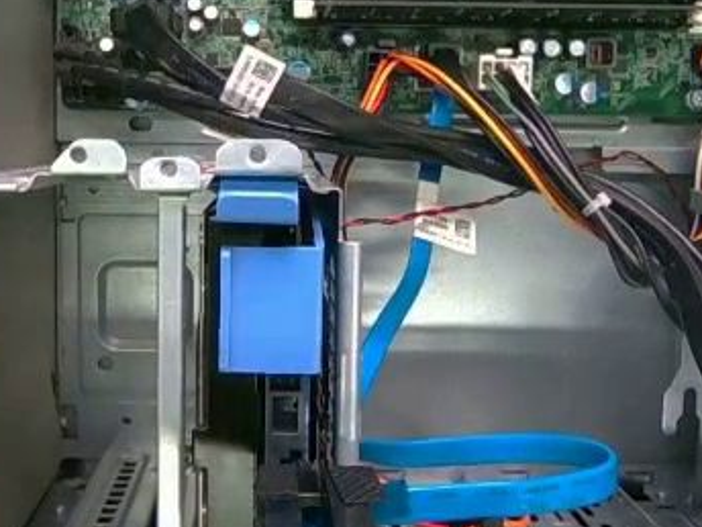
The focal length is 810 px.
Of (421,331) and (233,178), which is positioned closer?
(233,178)

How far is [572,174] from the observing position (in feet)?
0.845

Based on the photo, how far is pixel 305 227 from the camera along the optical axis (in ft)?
0.574

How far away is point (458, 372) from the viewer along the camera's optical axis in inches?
13.44

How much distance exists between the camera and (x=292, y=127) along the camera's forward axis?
0.790 ft

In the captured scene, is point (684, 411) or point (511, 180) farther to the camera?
point (684, 411)

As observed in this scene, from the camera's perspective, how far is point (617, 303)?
0.343 meters

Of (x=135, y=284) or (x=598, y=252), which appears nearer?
(x=135, y=284)

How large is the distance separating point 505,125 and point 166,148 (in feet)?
0.429

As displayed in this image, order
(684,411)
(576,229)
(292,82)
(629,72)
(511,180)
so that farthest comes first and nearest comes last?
(576,229)
(629,72)
(684,411)
(511,180)
(292,82)

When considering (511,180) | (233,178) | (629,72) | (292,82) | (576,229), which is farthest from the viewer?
(576,229)

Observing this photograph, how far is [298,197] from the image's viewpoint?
167 millimetres

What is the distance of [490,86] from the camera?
0.920 ft

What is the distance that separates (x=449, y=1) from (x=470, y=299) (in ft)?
0.393

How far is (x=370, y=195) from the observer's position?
0.324 meters

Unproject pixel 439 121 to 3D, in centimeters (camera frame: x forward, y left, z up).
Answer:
(27.1, -2.9, 4.7)

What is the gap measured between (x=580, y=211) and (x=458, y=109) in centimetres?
5.1

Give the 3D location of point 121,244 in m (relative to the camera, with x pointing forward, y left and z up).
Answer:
(0.313, 0.091, 0.008)

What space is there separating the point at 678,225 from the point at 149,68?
21.1 centimetres

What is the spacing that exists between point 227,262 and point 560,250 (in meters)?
0.205

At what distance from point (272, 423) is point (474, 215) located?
0.177 meters

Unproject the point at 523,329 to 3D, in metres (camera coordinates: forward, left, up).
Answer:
(0.341, -0.069, -0.026)

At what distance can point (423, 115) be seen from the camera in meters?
0.297
